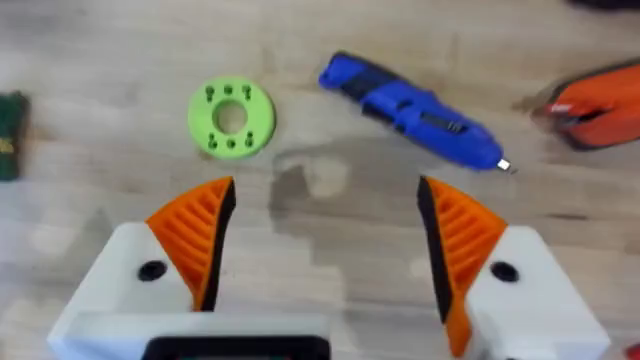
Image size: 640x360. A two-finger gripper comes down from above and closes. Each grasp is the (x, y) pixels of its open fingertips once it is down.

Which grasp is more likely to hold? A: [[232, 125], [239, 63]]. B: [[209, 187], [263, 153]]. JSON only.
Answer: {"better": "A", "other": "finger_hits_object"}

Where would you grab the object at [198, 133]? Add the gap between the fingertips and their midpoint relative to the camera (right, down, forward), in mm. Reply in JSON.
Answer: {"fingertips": [[235, 118], [264, 80]], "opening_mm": 52, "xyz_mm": [-81, -81, 397]}

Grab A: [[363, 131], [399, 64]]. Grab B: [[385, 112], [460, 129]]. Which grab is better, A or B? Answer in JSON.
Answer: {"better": "A", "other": "too_narrow"}

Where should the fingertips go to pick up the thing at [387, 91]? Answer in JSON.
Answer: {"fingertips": [[392, 142], [427, 84]]}

